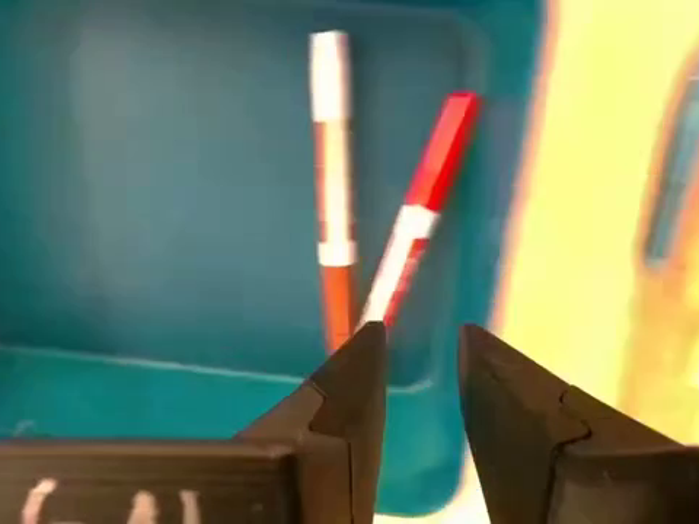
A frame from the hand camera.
line length the orange-and-white marker at (332, 173) to the red marker at (418, 204): 4 cm
the point at (66, 299) range from camera: 23 cm
the orange-and-white marker at (332, 173) z distance from camera: 19 cm
depth reading for the red marker at (418, 204): 19 cm
larger camera distance the point at (15, 370) or the point at (175, 120): the point at (15, 370)
the point at (255, 259) distance to camera: 21 cm
the point at (211, 181) observed depth: 20 cm
line length the point at (255, 259) to the point at (589, 430): 17 cm
